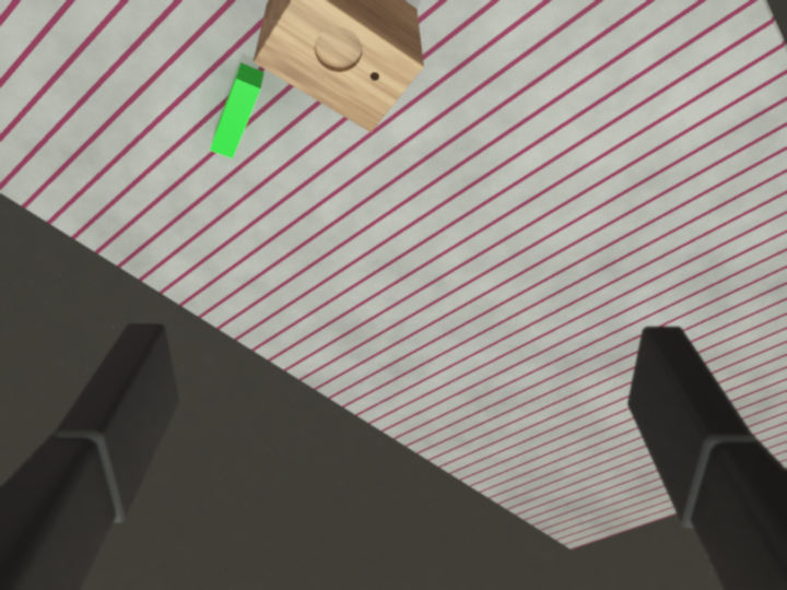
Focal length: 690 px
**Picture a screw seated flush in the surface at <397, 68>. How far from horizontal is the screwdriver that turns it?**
Approx. 90°.

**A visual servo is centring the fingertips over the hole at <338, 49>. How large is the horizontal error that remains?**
Approx. 7.4 centimetres.

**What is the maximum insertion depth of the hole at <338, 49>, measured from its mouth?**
Approx. 0.5 centimetres.

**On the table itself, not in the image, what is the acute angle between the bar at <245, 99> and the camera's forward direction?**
Approx. 28°.

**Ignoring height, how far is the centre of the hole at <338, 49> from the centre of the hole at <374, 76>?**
Approx. 2.5 centimetres.

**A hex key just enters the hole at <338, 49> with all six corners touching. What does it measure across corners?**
Approx. 2.6 centimetres.

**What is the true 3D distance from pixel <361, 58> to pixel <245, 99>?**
Approx. 11.0 centimetres.

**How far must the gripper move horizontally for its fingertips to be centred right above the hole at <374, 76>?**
Approx. 8.6 centimetres.

